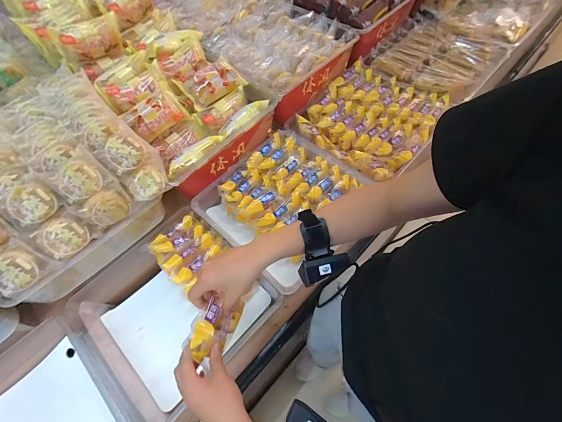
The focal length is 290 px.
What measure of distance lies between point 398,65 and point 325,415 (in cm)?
122.6

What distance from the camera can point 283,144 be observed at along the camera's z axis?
70.0 centimetres

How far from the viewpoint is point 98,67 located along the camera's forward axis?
0.652 meters

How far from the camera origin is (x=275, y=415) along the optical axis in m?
1.084

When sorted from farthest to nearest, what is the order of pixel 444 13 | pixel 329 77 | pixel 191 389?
1. pixel 444 13
2. pixel 329 77
3. pixel 191 389

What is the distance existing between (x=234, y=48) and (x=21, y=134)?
0.499 meters

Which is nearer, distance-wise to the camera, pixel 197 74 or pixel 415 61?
pixel 197 74

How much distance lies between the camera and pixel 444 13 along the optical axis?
97.4 cm

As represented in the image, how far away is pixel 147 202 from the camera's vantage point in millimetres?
526

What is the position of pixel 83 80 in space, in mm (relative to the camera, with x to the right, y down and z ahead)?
(-367, -242, 540)

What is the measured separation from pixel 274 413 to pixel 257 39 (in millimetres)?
1250

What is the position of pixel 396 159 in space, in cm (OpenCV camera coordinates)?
(25.4, -11.3, 63.6)

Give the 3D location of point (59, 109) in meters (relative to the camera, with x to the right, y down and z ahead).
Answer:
(-0.389, -0.177, 0.509)

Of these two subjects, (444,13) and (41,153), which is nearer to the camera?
(41,153)

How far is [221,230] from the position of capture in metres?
0.590

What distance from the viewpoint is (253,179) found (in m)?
0.652

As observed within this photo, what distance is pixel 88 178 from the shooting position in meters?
0.465

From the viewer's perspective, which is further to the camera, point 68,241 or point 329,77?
point 329,77

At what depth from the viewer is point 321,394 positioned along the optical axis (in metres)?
1.121

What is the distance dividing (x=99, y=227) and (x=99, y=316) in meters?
0.217

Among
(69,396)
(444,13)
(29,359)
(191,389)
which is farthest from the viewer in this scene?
(444,13)

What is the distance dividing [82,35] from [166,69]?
0.165 m

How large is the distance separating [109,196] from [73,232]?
0.081 m
